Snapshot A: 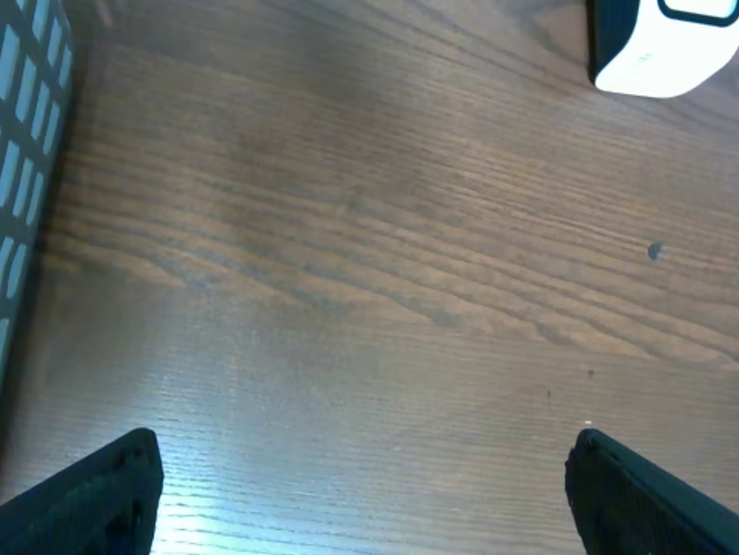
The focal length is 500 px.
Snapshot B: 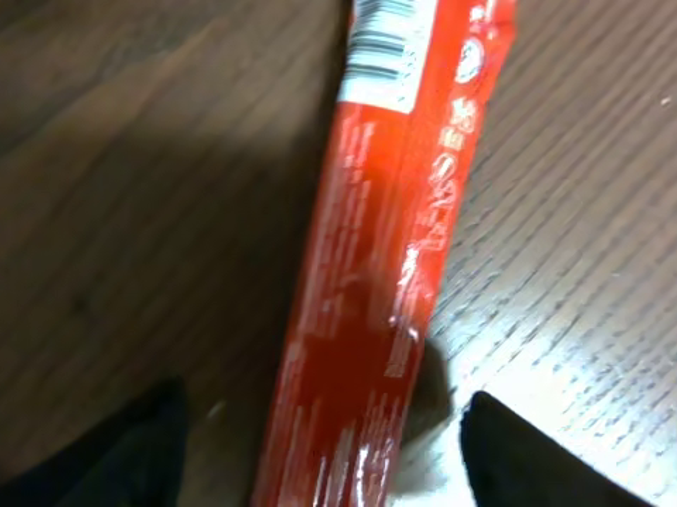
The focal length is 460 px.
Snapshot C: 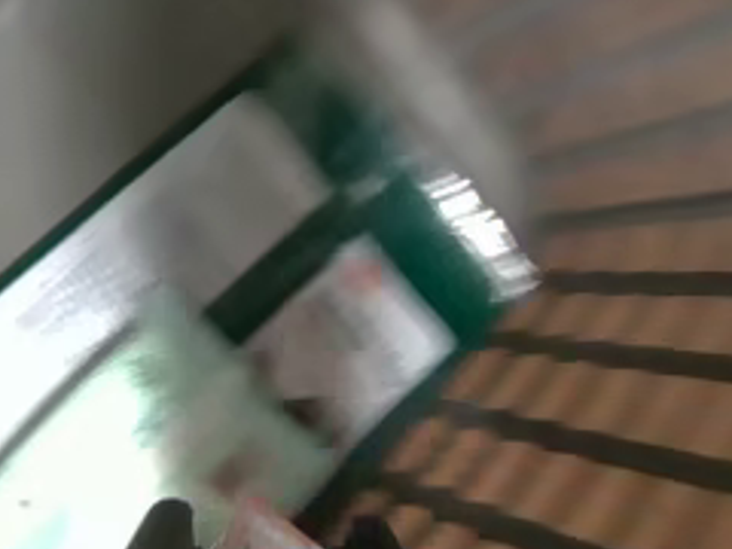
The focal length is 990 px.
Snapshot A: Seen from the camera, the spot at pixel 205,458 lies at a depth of 29.7 cm.
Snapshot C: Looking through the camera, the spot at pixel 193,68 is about 36.4 cm away.
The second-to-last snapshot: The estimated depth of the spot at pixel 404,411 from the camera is 9.1 cm.
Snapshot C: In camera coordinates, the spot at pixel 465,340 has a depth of 40.3 cm.
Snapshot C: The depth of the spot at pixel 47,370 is 33.0 cm.
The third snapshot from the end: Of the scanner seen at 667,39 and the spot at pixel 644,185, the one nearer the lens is the scanner seen at 667,39.
